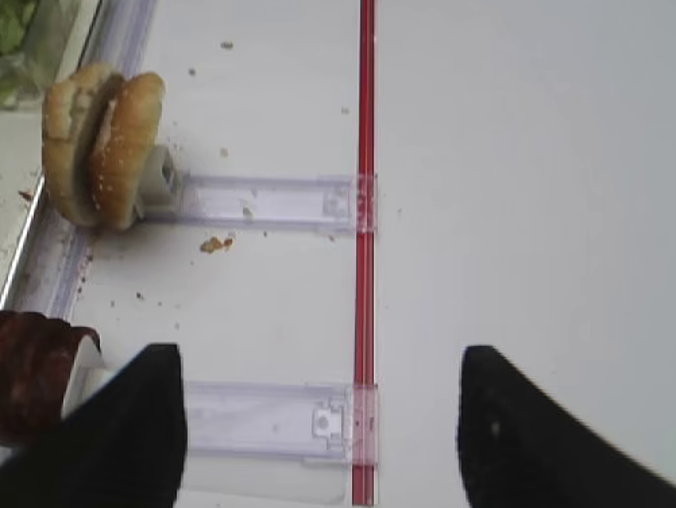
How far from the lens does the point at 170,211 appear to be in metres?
0.38

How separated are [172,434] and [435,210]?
32.0 cm

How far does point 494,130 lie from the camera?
16.75 inches

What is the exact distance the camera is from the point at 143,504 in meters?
0.08

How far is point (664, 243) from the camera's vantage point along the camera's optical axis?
386mm

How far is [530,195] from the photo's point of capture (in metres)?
0.40

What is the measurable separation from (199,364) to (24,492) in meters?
0.04

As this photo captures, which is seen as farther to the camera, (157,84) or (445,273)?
(445,273)

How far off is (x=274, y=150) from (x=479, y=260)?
14.4cm

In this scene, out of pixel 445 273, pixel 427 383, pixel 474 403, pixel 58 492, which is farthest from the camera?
pixel 445 273

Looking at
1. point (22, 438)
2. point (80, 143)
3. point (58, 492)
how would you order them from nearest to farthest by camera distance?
point (58, 492) → point (22, 438) → point (80, 143)

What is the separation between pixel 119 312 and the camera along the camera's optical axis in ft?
1.17

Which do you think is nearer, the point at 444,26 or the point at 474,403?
the point at 474,403

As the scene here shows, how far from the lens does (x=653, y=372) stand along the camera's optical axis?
0.35 meters

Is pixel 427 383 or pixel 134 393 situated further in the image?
pixel 427 383

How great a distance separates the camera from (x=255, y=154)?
41.2cm

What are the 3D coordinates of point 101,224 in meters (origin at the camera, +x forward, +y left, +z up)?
(0.384, 0.138, 0.017)

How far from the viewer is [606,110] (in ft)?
1.43

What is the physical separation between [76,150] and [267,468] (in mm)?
178

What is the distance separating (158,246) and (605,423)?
254 mm

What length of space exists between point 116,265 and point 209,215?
0.195 feet

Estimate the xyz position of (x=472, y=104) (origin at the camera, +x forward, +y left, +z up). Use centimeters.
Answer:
(43.6, -9.0, 9.9)

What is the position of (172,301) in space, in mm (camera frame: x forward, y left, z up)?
(361, 91, -26)
